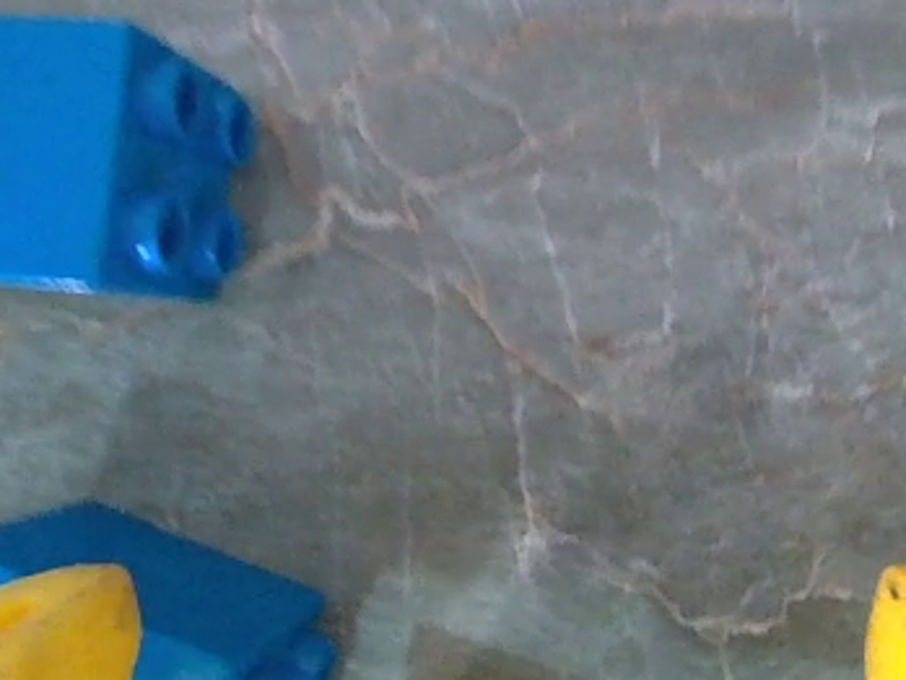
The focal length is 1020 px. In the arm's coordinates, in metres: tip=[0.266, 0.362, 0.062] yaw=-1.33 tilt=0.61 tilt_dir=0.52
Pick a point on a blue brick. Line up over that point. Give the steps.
Blue brick: at (61, 154)
Going straight down, the gripper lands at: (564, 541)
Gap right in the image ≈ -0.053 m
Gap up in the image ≈ 0.047 m
Image right, in the arm's axes = (cos(yaw), sin(yaw)) = (cos(-1.33), sin(-1.33)) = (0.238, -0.971)
Image up, in the arm's axes = (-sin(yaw), cos(yaw)) = (0.971, 0.238)
Move = gap right × image right + gap up × image up = -0.053 × (0.238, -0.971) + 0.047 × (0.971, 0.238) = (0.033, 0.063) m
Goal = tip + move = (0.266, 0.362) + (0.033, 0.063) = (0.299, 0.425) m
Distance to move = √(0.033² + 0.063²) = 0.071 m
Already lined up (within 0.02 m)? 0.071 ≥ 0.02, so no
